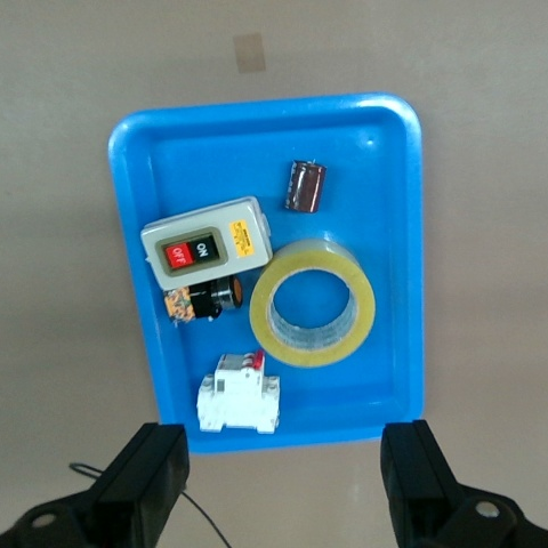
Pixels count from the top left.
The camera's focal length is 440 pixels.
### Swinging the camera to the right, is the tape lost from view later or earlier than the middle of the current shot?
Later.

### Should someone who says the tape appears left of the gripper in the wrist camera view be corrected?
Yes.

